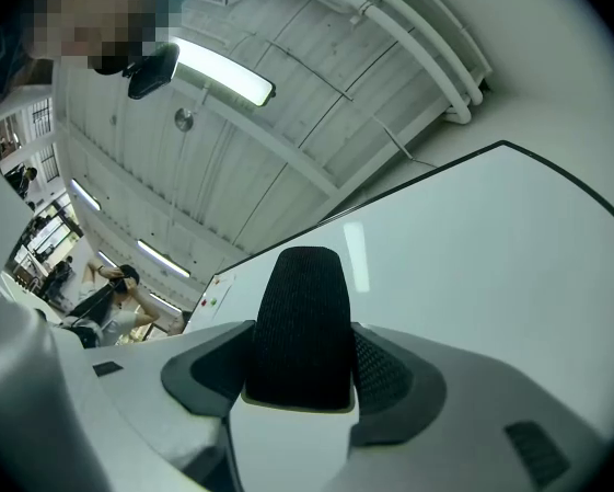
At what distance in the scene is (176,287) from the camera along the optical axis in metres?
4.04

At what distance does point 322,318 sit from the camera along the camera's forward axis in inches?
4.03

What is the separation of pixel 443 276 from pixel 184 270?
3.38 m

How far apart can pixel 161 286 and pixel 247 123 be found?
5735 millimetres

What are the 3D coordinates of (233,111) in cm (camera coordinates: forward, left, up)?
(104.3, 58.4, 108.3)

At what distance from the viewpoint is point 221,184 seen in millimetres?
1759

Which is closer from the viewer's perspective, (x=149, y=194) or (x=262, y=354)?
(x=262, y=354)

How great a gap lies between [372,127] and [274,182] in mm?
1091

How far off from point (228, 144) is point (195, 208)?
3.665 ft

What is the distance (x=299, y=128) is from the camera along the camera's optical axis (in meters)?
1.29

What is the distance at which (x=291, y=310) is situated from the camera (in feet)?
0.34

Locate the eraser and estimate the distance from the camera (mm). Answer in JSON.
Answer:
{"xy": [302, 328], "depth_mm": 98}

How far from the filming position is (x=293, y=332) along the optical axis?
0.10 m

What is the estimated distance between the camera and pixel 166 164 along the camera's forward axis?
5.298 ft

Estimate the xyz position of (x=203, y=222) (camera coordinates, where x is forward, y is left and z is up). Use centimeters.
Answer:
(221.1, 154.2, 33.4)

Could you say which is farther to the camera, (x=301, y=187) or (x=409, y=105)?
(x=301, y=187)

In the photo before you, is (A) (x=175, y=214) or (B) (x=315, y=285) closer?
(B) (x=315, y=285)

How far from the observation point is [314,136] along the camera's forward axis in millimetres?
1323
